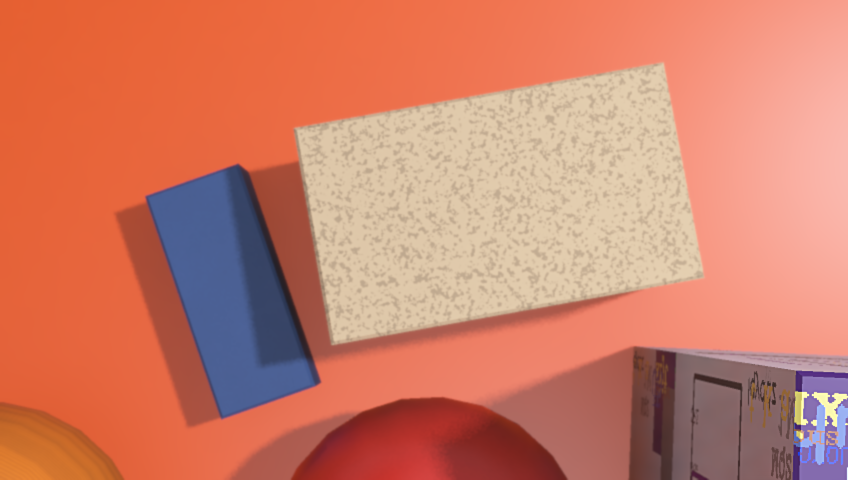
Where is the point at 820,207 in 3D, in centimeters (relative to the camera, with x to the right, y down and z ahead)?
(10.7, -0.9, 36.7)

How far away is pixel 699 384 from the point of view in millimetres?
276

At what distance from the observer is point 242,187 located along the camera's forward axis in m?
0.35

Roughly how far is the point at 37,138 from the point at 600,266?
16.1 centimetres

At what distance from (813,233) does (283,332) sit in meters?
0.14

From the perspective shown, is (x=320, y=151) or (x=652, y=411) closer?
(x=320, y=151)

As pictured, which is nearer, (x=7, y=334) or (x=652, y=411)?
(x=652, y=411)

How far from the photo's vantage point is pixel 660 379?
12.65 inches

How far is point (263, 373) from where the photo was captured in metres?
0.34

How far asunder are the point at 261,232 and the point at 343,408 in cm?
5.4

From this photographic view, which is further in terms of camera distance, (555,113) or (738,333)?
(738,333)

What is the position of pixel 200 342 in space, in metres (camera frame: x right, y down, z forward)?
(-0.056, 0.026, 0.344)

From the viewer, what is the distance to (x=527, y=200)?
308 mm

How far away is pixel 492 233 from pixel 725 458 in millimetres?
82

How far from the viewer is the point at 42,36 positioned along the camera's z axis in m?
0.37

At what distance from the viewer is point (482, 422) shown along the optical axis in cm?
31.4

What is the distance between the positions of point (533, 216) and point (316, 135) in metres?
0.05

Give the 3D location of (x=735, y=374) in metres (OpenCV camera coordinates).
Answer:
(0.056, 0.024, 0.245)

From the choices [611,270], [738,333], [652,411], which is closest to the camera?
[611,270]

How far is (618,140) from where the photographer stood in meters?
0.31

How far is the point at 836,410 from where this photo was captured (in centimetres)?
20.4

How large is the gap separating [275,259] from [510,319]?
65 millimetres

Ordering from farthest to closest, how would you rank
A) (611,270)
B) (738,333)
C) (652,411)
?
(738,333), (652,411), (611,270)
